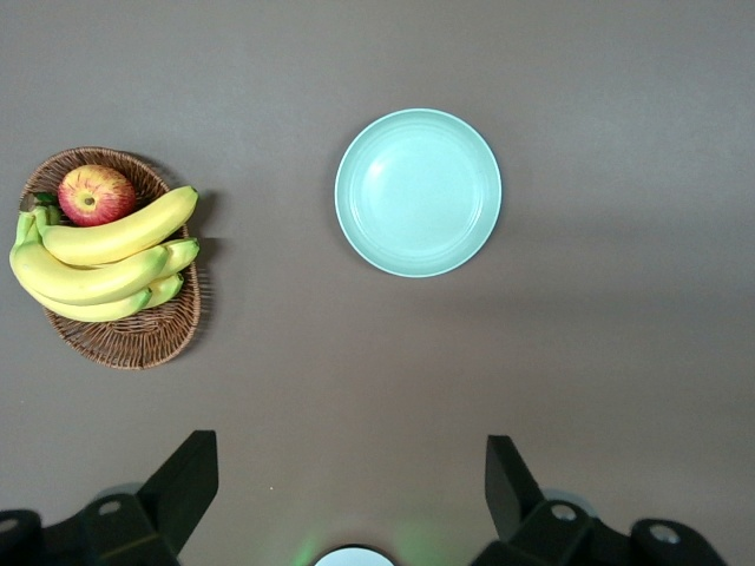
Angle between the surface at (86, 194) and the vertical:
79 deg
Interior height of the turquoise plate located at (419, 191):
0.7 inches
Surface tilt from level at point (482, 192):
26 deg
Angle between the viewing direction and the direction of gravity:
14 deg
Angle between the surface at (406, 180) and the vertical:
90 deg
